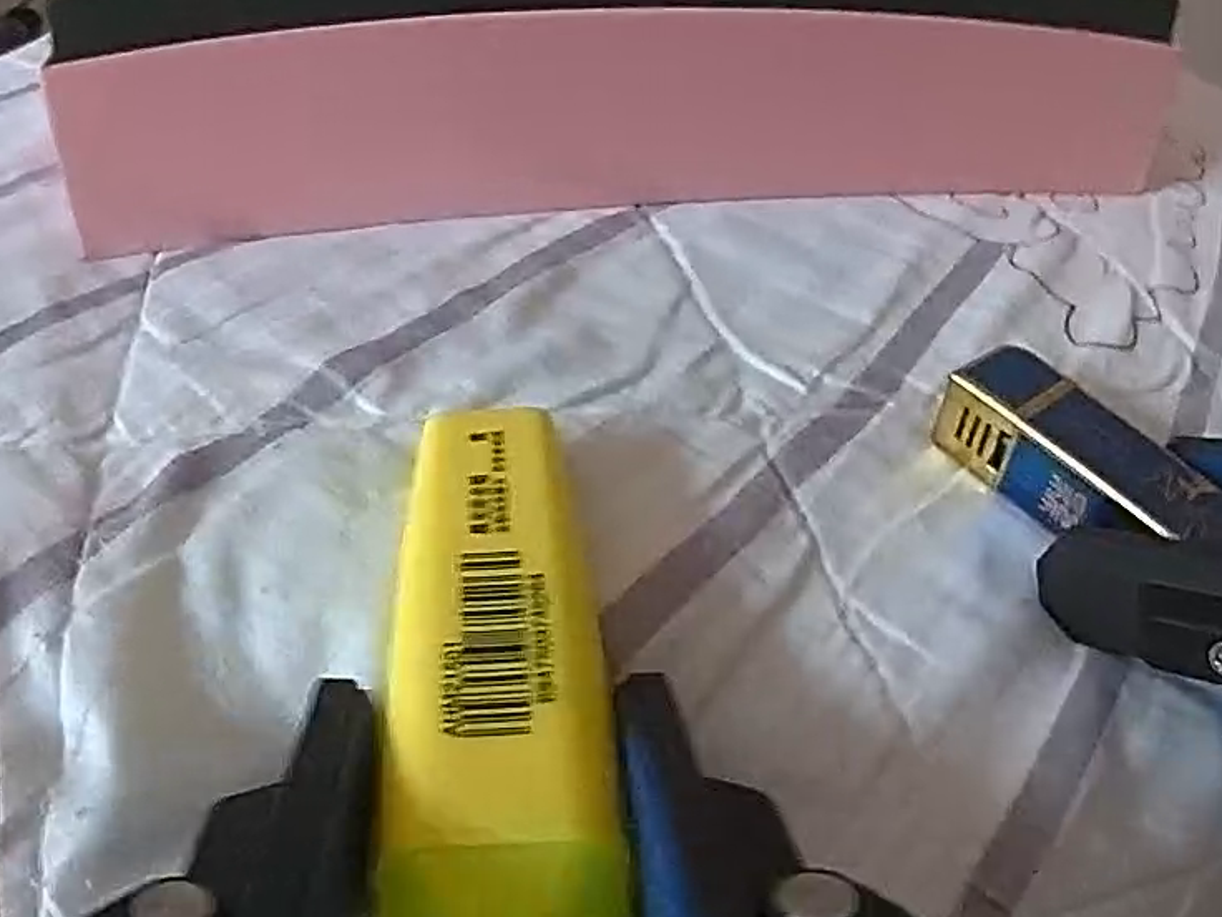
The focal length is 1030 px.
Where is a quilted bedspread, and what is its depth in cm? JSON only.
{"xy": [9, 436], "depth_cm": 16.0}
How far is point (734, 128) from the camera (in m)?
0.215
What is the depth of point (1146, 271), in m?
0.205
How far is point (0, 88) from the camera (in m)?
0.286
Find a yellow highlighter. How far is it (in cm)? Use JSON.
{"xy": [498, 618], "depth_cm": 11.8}
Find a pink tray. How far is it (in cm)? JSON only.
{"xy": [606, 137], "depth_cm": 21.2}
